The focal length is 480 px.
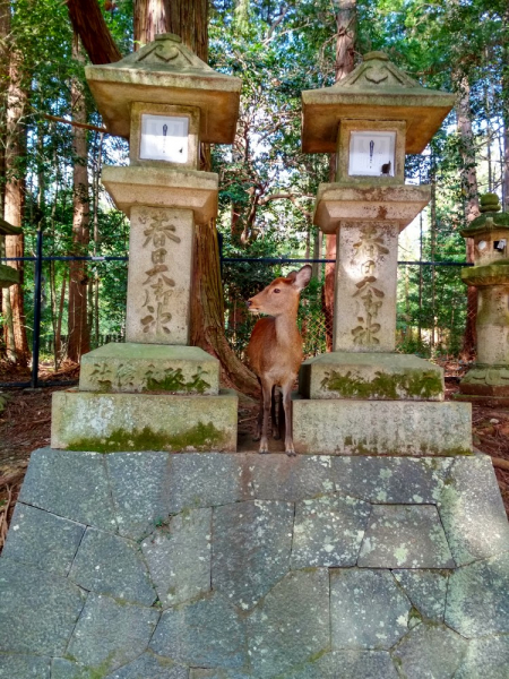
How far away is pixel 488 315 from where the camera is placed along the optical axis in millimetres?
6176

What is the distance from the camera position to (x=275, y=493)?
2549mm

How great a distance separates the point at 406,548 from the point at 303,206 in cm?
862

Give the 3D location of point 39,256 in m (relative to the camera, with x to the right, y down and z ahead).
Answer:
(-2.81, -1.08, 6.28)

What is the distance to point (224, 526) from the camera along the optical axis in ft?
8.13

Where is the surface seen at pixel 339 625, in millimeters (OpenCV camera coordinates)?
(417, 1395, 2352)

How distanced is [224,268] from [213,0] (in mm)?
8455

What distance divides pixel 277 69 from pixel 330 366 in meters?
7.37

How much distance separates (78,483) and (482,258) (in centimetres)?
566

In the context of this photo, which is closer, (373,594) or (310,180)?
(373,594)

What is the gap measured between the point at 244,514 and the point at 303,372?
972mm

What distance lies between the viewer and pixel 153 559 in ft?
7.96

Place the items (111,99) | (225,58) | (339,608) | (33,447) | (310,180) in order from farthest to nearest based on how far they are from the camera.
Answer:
(310,180) → (225,58) → (33,447) → (111,99) → (339,608)

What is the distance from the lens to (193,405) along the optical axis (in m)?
2.64

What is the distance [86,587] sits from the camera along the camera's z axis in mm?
2389

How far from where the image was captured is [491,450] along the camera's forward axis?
4.29 m

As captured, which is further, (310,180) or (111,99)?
(310,180)

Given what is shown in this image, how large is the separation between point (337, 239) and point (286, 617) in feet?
7.04

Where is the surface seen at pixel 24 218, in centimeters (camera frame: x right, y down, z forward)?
(-436, -228, 912)

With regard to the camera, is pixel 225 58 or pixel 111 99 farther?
pixel 225 58

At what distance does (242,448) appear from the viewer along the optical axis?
2801mm

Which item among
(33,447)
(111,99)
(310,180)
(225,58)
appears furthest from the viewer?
(310,180)

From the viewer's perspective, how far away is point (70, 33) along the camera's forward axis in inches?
286
